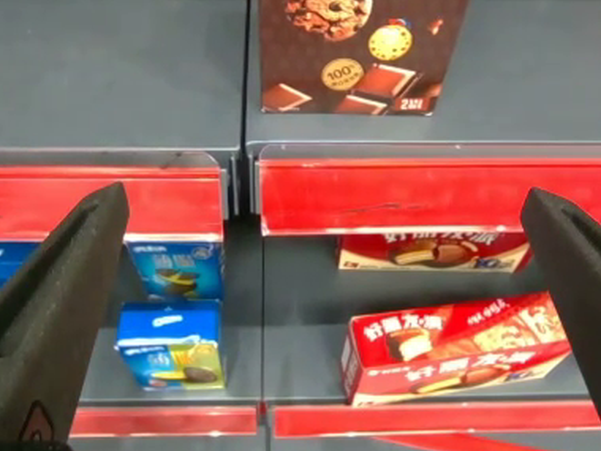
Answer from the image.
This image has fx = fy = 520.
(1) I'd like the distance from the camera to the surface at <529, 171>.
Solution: Around 0.27 meters
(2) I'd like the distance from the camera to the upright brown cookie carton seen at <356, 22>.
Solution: Around 0.23 meters
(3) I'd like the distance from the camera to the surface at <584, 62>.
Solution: Around 0.31 meters
